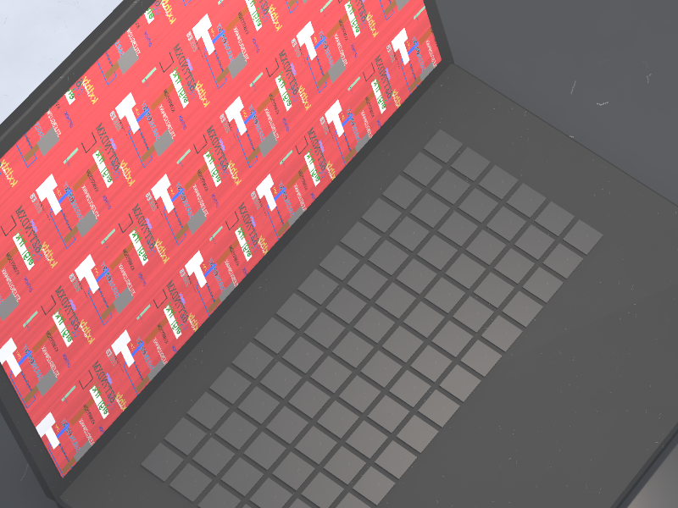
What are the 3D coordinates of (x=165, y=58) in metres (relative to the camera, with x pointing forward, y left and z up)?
(1.385, 0.086, 0.097)

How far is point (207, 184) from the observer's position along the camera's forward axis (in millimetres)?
1446

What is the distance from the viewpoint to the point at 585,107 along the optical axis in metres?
1.58

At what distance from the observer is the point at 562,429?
57.76 inches

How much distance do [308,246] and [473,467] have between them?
15.8 centimetres

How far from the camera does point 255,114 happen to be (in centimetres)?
145.7

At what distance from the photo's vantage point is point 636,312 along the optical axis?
1503 millimetres

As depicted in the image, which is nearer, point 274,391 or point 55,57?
point 274,391

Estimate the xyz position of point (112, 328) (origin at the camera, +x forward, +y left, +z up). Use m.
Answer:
(1.426, 0.116, -0.038)

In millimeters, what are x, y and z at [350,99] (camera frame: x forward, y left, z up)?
(1517, -6, 84)

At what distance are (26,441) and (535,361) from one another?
277 mm

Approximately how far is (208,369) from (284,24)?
18.8 cm

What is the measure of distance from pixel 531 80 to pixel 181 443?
30.7 cm

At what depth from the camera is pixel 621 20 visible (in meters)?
1.61

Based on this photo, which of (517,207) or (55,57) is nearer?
(517,207)

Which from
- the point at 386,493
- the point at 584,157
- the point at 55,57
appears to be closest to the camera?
the point at 386,493

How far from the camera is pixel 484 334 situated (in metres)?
1.49

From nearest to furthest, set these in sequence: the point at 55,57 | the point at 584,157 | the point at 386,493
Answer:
the point at 386,493
the point at 584,157
the point at 55,57

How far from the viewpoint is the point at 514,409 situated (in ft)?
4.83

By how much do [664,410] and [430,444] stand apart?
12.6cm

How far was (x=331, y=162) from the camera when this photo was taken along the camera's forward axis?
1.52 metres

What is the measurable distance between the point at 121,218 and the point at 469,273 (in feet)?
0.70
